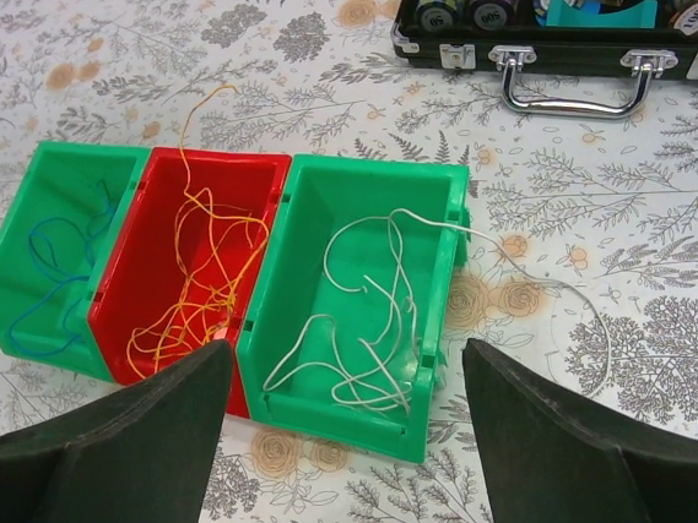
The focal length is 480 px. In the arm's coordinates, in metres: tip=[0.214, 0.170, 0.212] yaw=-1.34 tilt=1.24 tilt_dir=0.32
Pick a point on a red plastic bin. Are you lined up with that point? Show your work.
Red plastic bin: pixel (142, 281)
Spot straight below the gripper: (412, 402)
Gap right in the image ≈ -0.205 m
Gap up in the image ≈ 0.099 m
Image right, in the arm's axes = (cos(yaw), sin(yaw)) = (cos(-1.34), sin(-1.34)) = (0.229, -0.973)
Image up, in the arm's axes = (-sin(yaw), cos(yaw)) = (0.973, 0.229)
Move = gap right × image right + gap up × image up = -0.205 × (0.229, -0.973) + 0.099 × (0.973, 0.229) = (0.049, 0.222) m
Goal = tip + move = (0.214, 0.170) + (0.049, 0.222) = (0.263, 0.392) m
Length of the move = √(0.049² + 0.222²) = 0.227 m
Lined up (within 0.02 m)? 0.227 ≥ 0.02, so no
